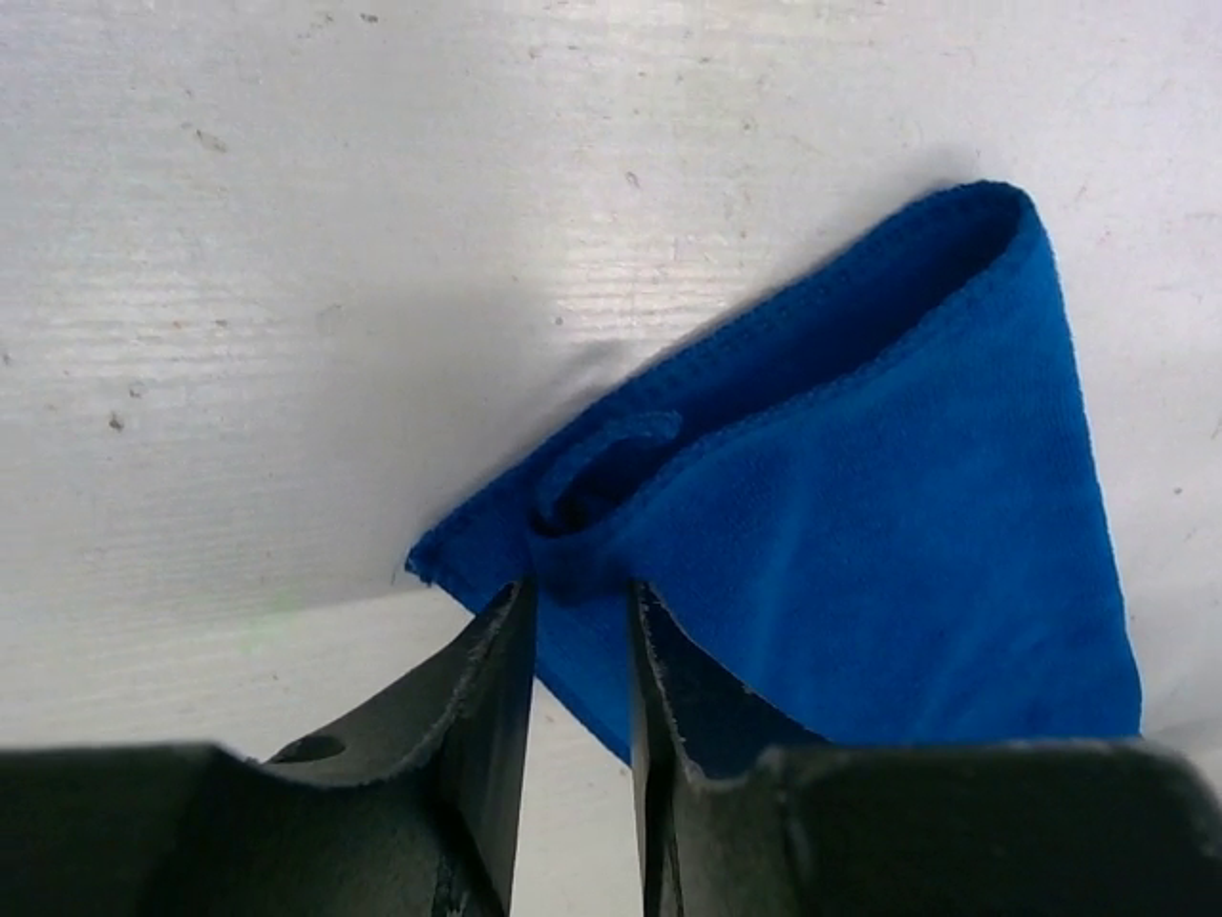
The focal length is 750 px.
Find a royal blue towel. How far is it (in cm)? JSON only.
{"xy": [850, 486], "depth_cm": 16.2}
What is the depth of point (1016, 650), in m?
0.212
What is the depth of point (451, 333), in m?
0.129
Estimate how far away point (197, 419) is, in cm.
12.4
